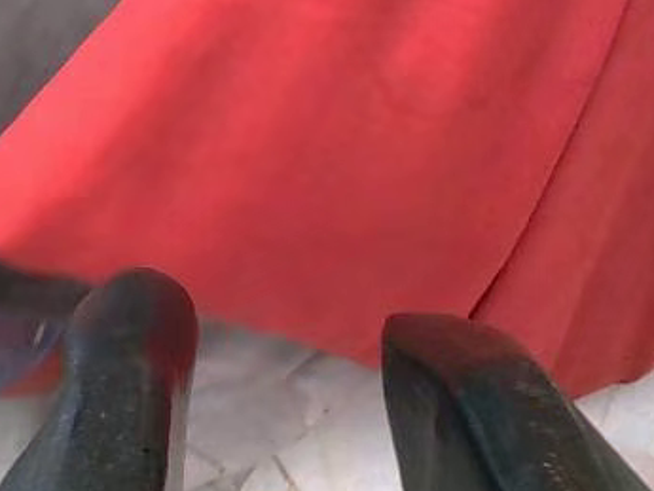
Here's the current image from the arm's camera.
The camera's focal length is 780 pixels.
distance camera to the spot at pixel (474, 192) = 0.336 meters
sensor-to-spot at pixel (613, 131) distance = 0.342 meters
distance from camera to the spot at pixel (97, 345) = 0.075 meters
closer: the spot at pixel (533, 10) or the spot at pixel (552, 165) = the spot at pixel (533, 10)
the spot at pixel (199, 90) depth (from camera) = 0.273 meters
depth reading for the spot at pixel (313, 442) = 0.785 meters
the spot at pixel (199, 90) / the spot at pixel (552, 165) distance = 0.156 meters
